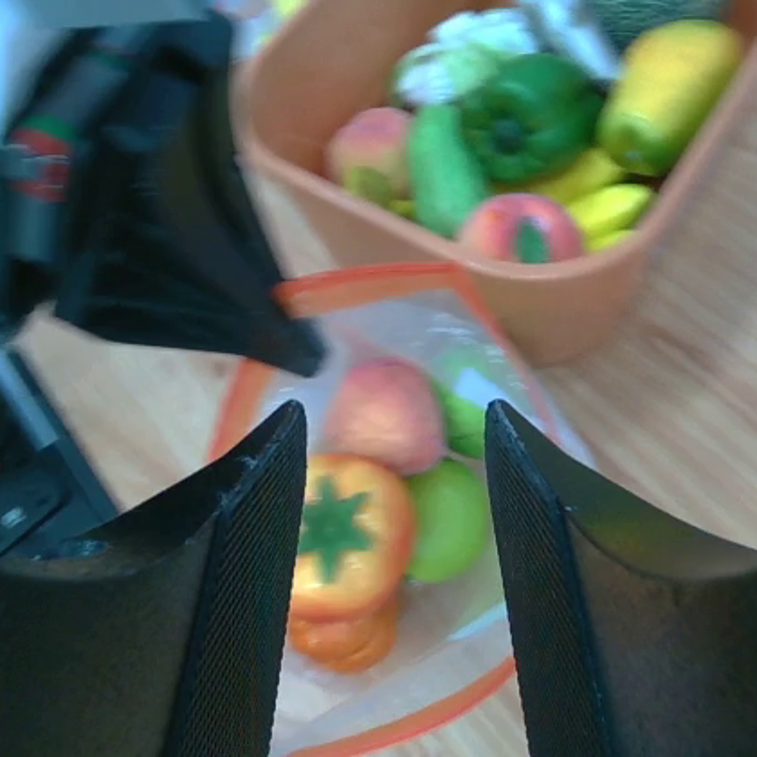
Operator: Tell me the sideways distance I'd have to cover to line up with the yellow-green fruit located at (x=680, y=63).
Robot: 15.5cm right
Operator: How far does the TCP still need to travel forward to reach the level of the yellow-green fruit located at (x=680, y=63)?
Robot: Approx. 27.6cm
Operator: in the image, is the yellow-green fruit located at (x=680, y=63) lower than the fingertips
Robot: No
